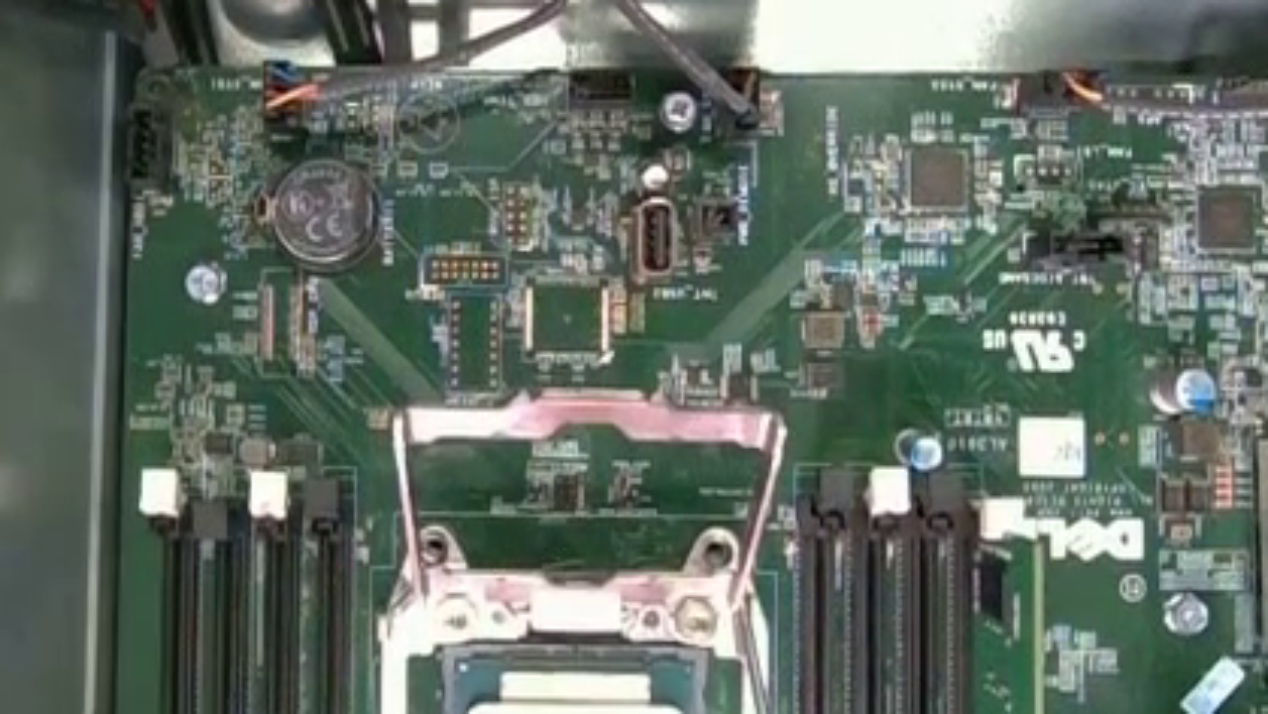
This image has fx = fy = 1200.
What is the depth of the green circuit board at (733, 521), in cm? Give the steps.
Actual span ≈ 22.4 cm
Endpoints: (123, 516), (1254, 526)
Apparent span = sqrt((1254 - 123)^2 + (526 - 516)^2) = 1131 px
Distance from the camera = focal length * actual span / apparent span = 1200 * 22.4 / 1131 = 23.8 cm
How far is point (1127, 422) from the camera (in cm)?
23.6
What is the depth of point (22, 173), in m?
0.199
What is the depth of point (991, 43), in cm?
25.5
